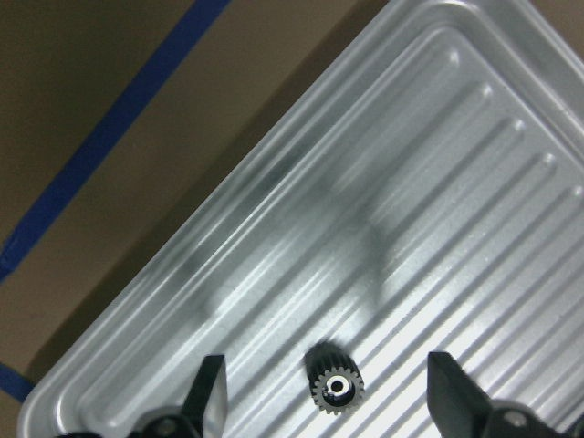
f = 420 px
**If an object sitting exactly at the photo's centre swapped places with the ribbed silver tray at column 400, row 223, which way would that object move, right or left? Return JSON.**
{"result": "right"}

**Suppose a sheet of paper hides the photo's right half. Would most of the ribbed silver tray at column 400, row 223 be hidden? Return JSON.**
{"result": "yes"}

